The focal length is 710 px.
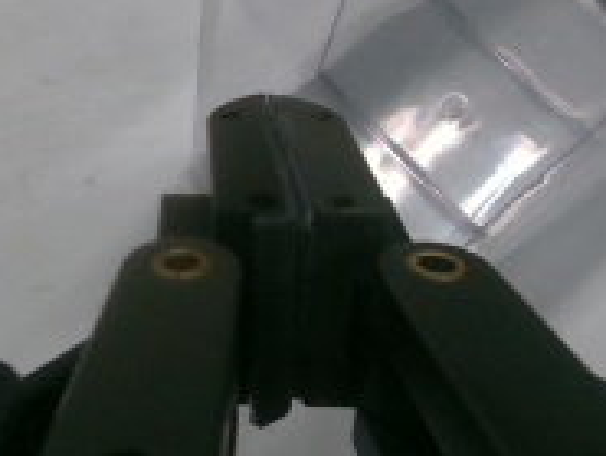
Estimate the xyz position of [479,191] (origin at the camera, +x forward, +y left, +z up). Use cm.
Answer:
(16.3, -3.9, 0.8)

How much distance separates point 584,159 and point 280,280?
0.109 meters

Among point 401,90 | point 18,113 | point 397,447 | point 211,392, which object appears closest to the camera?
point 211,392

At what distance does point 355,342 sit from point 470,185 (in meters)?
0.082

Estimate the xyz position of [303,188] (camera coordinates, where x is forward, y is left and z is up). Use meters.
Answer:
(0.095, 0.000, 0.005)

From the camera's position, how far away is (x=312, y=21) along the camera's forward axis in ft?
0.582

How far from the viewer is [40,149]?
15.0cm

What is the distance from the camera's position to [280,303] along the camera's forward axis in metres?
0.089

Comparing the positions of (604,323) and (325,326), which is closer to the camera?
(325,326)

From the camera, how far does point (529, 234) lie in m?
0.162

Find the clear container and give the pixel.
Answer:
(538, 44)

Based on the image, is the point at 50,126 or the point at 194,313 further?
the point at 50,126

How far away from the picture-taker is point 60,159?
0.150 m

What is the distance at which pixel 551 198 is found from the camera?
167 mm

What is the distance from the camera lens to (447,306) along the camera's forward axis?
3.04 inches

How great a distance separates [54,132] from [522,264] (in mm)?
106

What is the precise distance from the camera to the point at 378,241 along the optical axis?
3.57 inches

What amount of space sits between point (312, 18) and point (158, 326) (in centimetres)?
12.5
